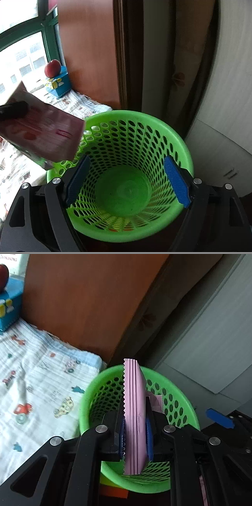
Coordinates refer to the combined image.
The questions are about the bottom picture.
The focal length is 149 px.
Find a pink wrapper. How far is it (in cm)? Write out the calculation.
Location: (136, 416)
Endpoints: (124, 416), (146, 416)
Apparent size = 146 - 124 = 22 px
Physical size ~ 1.4 cm
Depth = focal length * physical size / apparent size = 149 * 1.4 / 22 = 9.5 cm
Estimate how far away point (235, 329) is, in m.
0.46
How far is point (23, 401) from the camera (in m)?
0.22
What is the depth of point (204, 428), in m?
1.02
